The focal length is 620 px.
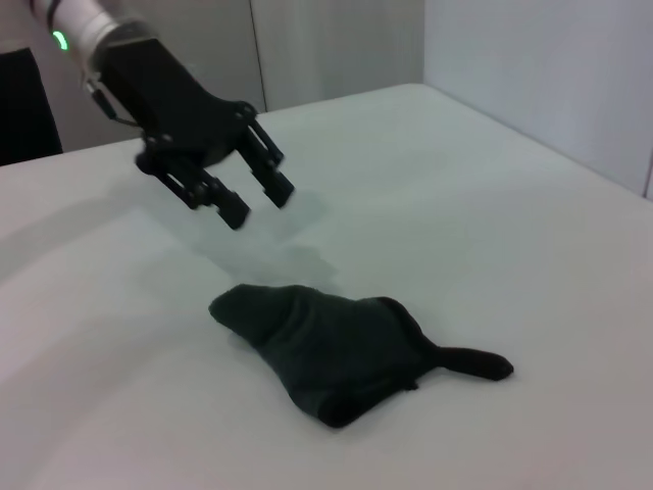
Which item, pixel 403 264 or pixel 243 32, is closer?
pixel 403 264

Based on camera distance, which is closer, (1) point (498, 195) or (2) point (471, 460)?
(2) point (471, 460)

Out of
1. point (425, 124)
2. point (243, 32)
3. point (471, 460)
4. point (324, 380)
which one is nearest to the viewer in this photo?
point (471, 460)

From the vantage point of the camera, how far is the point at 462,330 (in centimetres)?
41.2

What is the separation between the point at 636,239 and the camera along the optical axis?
0.489 meters

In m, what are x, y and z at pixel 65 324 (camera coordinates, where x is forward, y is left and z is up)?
(0.441, 0.190, -0.055)

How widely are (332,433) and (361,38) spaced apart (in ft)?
3.420

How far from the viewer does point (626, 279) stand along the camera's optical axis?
0.447 meters

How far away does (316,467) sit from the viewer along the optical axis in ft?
1.076

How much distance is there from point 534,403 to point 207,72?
1590mm

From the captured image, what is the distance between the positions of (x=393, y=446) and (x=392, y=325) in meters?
0.083

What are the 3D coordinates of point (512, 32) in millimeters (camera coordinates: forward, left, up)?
(639, -184, 220)

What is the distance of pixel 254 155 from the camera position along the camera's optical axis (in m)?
0.405

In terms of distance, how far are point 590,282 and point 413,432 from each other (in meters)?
0.191

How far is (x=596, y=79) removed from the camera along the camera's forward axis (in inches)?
21.77

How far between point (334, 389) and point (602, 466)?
147 millimetres

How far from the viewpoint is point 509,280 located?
17.88 inches

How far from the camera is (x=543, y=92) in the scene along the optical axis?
2.038 ft

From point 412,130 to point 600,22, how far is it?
8.85 inches

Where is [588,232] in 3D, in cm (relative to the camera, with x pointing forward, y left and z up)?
(50.2, -20.5, 1.2)

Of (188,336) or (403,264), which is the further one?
(403,264)

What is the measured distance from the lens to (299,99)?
1.635 meters

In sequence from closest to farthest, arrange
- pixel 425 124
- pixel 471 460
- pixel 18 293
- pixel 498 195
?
1. pixel 471 460
2. pixel 18 293
3. pixel 498 195
4. pixel 425 124
